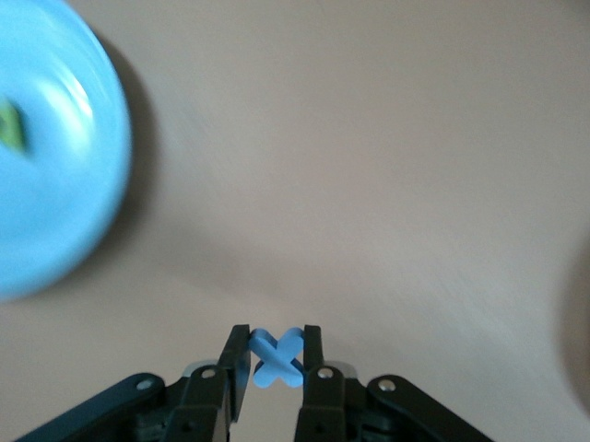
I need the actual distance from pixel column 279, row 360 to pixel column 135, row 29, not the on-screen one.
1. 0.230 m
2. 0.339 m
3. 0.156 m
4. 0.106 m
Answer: 1. 0.230 m
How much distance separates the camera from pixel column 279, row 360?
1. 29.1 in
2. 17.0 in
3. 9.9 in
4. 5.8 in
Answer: 4. 5.8 in
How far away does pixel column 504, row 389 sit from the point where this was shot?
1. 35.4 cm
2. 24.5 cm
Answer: 2. 24.5 cm
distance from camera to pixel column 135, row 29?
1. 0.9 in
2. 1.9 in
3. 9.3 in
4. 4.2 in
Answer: 3. 9.3 in
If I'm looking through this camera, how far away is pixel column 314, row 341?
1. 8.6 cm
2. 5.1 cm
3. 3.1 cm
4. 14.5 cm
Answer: 4. 14.5 cm
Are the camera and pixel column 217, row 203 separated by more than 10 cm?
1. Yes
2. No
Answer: 1. Yes
